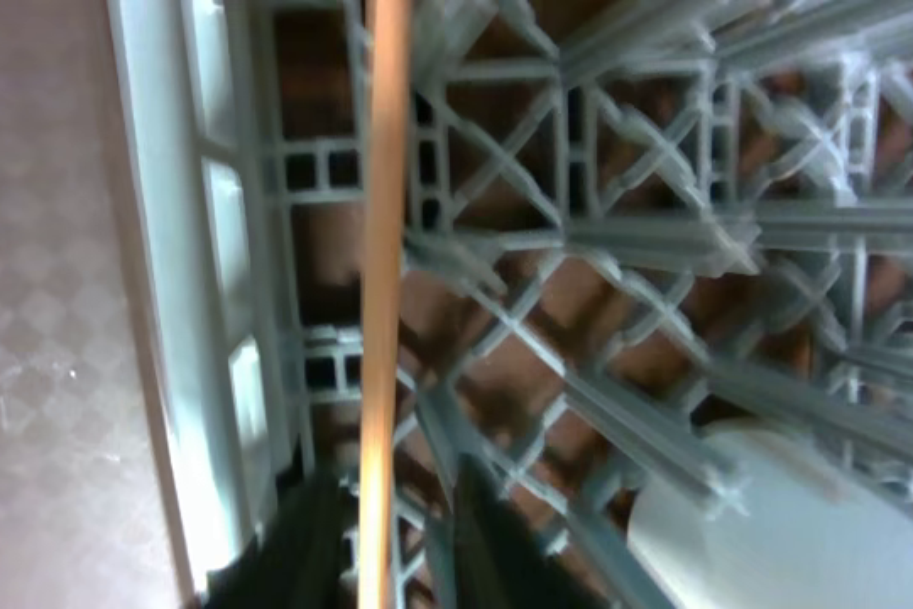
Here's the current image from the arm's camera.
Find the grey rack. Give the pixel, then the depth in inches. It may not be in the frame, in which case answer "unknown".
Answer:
(188,254), 4in
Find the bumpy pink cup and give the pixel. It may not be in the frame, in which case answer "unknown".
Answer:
unknown
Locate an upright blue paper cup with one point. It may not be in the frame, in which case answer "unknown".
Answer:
unknown
